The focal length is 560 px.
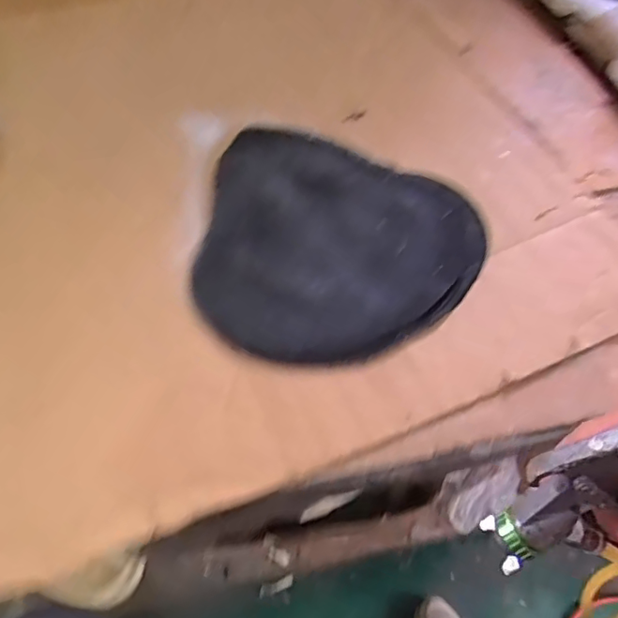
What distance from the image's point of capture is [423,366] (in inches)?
24.63

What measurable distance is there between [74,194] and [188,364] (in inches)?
12.45

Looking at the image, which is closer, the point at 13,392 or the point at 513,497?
the point at 13,392

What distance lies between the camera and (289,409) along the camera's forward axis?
0.597 metres

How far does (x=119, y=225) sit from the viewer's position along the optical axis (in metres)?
0.729

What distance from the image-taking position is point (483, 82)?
87.1 cm

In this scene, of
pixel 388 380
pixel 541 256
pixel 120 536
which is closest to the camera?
pixel 120 536

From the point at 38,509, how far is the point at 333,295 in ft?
1.198

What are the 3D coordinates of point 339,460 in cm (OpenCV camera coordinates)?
(3.0, 15.4, 57.2)

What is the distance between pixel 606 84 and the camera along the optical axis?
2.752 ft

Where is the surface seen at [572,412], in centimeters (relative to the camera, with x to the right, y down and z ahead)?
(28.0, 10.9, 60.5)

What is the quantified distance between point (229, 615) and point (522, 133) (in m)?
1.008

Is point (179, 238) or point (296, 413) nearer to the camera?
point (296, 413)

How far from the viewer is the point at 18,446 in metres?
0.539

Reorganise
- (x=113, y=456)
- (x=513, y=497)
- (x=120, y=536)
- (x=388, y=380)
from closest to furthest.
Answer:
(x=120, y=536) < (x=113, y=456) < (x=388, y=380) < (x=513, y=497)

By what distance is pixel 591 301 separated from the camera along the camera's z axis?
0.669 meters

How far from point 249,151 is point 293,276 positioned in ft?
0.686

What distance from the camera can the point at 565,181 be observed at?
77.3cm

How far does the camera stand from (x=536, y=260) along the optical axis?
2.309ft

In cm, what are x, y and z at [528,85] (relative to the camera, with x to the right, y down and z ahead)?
(32.7, -33.3, 84.5)

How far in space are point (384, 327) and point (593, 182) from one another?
0.383 m

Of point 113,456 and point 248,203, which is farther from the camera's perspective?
point 248,203

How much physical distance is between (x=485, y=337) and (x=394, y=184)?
229 mm
